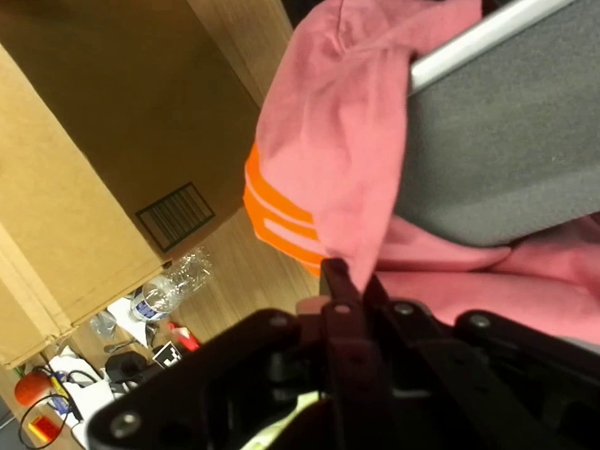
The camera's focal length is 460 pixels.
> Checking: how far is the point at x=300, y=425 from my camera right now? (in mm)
~87 mm
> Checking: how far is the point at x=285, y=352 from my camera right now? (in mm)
~116 mm
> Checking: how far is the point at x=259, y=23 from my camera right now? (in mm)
~505 mm
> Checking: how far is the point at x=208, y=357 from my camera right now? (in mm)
~103 mm
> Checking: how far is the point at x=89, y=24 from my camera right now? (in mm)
~385 mm
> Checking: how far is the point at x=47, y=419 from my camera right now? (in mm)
~1159 mm
